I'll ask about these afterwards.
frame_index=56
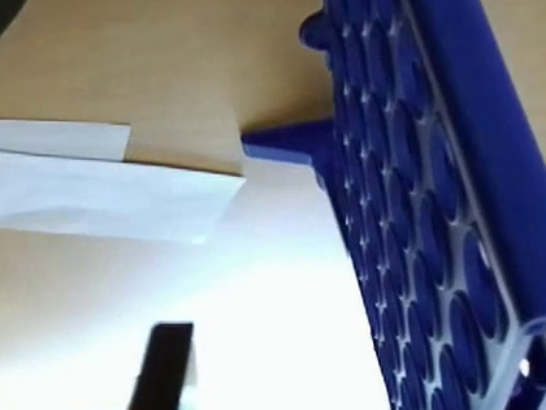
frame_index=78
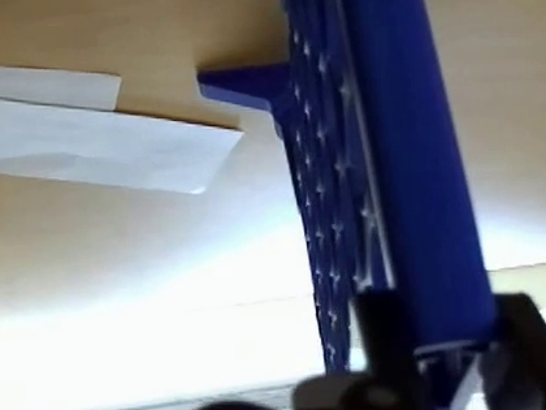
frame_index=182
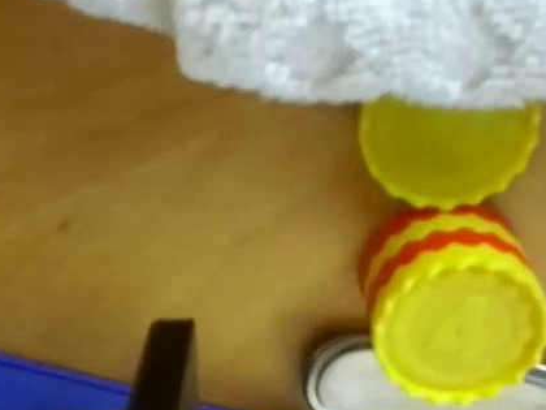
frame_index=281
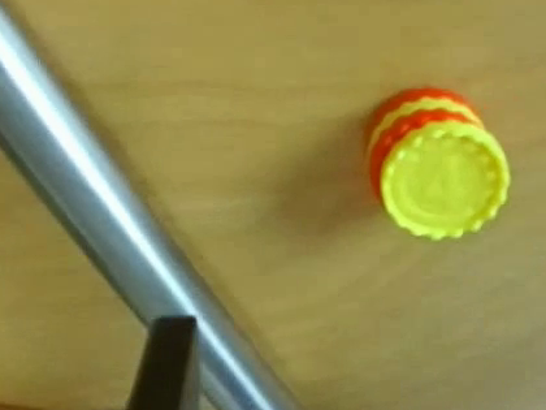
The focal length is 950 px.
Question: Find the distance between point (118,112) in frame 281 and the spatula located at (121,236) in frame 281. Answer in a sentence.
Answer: It comes to 3.4 cm.

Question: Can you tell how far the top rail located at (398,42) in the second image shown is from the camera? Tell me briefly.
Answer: Depth: 17.5 cm.

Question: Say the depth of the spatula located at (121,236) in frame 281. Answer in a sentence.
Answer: Its depth is about 24.6 cm.

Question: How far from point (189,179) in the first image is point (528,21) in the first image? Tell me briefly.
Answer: Approximately 19.8 cm.

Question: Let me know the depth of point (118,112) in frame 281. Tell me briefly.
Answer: Looks like 25.5 cm.

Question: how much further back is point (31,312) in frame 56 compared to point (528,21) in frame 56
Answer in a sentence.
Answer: My estimate is 13.2 cm.

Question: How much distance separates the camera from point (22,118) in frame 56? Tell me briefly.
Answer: 46.8 cm.

